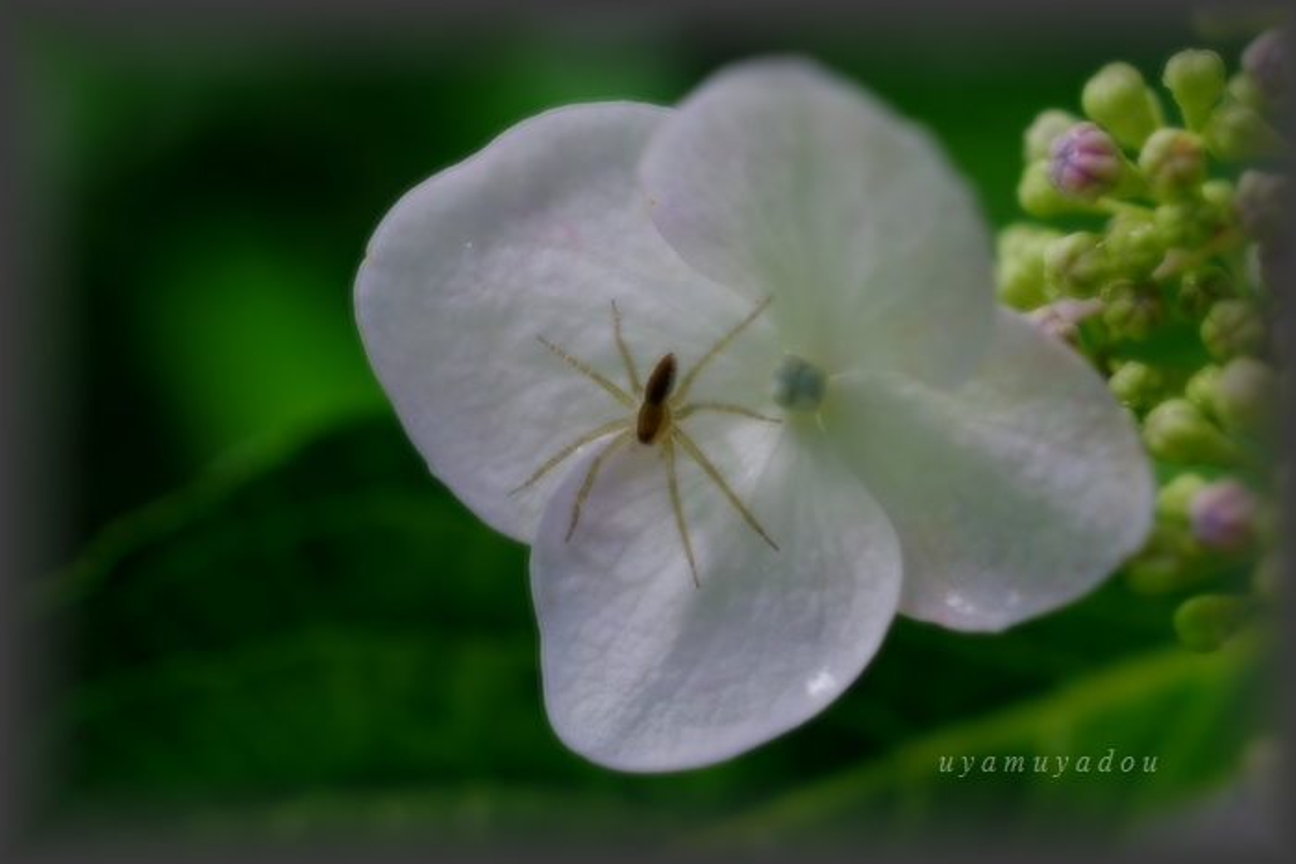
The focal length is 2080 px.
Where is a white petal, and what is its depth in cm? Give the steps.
Location: (526, 289)
Opposite edges: (430, 463), (667, 111)
Size in pixels = √((667 − 430)² + (463 − 111)²) = 424 px
Actual size ≈ 1.8 cm
Depth = focal length × actual size / size in pixels = 2080 × 1.8 / 424 = 8.8 cm
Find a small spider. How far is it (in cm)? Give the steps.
Location: (654, 424)
Opposite edges: (613, 302), (695, 583)
Size in pixels = √((695 − 613)² + (583 − 302)²) = 293 px
Actual size ≈ 1.2 cm
Depth = focal length × actual size / size in pixels = 2080 × 1.2 / 293 = 8.5 cm
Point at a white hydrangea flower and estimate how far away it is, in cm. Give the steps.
Location: (828, 359)
Opposite edges: (389, 215), (1089, 587)
Size in pixels = √((1089 − 389)² + (587 − 215)²) = 793 px
Actual size ≈ 3.2 cm
Depth = focal length × actual size / size in pixels = 2080 × 3.2 / 793 = 8.4 cm
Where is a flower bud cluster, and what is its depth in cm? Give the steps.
Location: (1176, 298)
Opposite edges: (1137, 71), (1221, 642)
Size in pixels = √((1221 − 1137)² + (642 − 71)²) = 577 px
Actual size ≈ 2.3 cm
Depth = focal length × actual size / size in pixels = 2080 × 2.3 / 577 = 8.3 cm
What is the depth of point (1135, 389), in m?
0.084
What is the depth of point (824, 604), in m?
0.085
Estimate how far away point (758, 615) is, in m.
0.086
